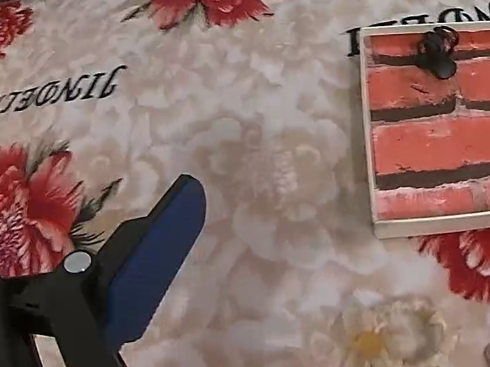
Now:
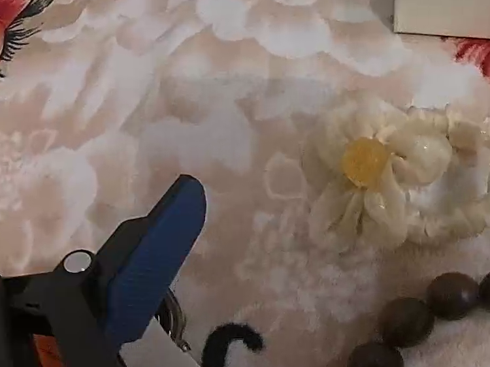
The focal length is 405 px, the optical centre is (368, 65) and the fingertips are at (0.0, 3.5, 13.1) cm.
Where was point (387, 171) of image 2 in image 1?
[382, 349]
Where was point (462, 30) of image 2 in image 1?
[422, 233]
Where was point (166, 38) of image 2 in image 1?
[218, 254]
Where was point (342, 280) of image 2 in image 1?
out of view
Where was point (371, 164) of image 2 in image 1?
[373, 346]
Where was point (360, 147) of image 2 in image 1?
[365, 338]
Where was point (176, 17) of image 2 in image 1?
[220, 233]
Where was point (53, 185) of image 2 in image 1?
[172, 366]
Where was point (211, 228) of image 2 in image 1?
out of view
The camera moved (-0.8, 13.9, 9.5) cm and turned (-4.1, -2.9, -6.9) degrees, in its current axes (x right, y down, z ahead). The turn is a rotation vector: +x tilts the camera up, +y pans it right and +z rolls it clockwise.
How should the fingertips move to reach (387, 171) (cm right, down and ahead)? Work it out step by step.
Same point in image 1: (382, 349)
Lens distortion: too large to triangulate
Estimated depth ~ 14.5 cm
Right of the camera = (x - centre x) * depth / focal length = (387 - 368) * 14.5 / 405 = 0.7 cm
Down from the camera = (y - centre y) * depth / focal length = (171 - 65) * 14.5 / 405 = 3.8 cm
From the fingertips = (right, down, depth) - fingertips = (0.7, 3.8, 14.5) - (0.0, 3.5, 13.1) = (0.7, 0.3, 1.4) cm
Is that point where the fingertips would close? maybe
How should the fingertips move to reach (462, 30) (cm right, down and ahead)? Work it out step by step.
Same point in image 1: (422, 233)
Lens distortion: too large to triangulate
Estimated depth ~ 22.0 cm
Right of the camera = (x - centre x) * depth / focal length = (462 - 368) * 22.0 / 405 = 5.1 cm
Down from the camera = (y - centre y) * depth / focal length = (30 - 65) * 22.0 / 405 = -1.9 cm
From the fingertips = (right, down, depth) - fingertips = (5.1, -1.9, 22.0) - (0.0, 3.5, 13.1) = (5.1, -5.4, 8.9) cm
Is that point where the fingertips would close? no
